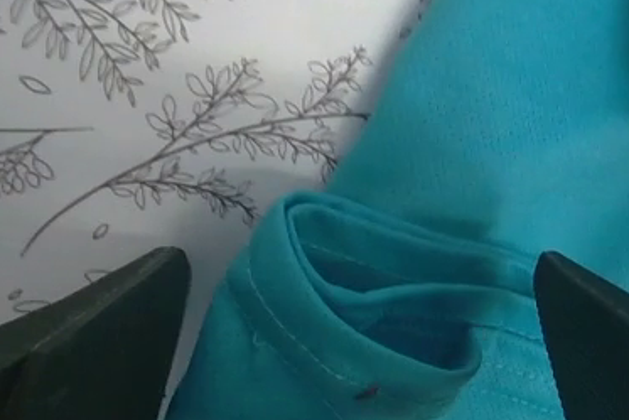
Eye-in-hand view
1. What forward advance puts the fingertips level with the teal-blue cloth t-shirt at x=594, y=27?
Approximately 5.2 centimeters.
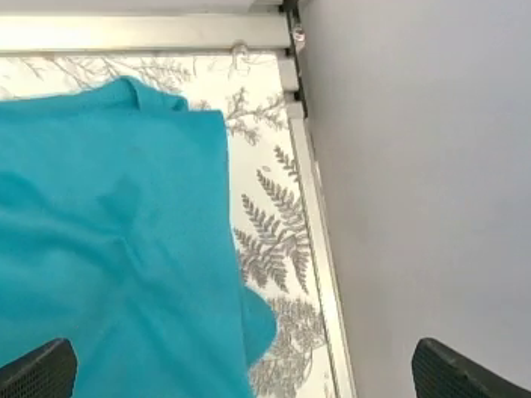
2. What forward advance puts the fingertips level with the metal strip at x=335, y=342?
Approximately 11.5 centimeters.
